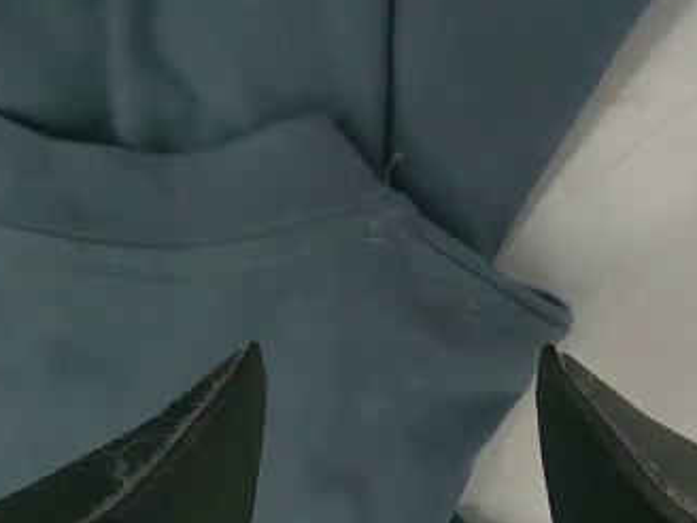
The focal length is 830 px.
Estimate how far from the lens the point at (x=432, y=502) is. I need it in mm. It's 212 mm away.
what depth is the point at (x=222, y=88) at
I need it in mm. It's roughly 201 mm from the lens.
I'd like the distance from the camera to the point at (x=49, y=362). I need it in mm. Roughly 211 mm.
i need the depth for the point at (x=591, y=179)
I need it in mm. Approximately 209 mm.
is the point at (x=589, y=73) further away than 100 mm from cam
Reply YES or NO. YES
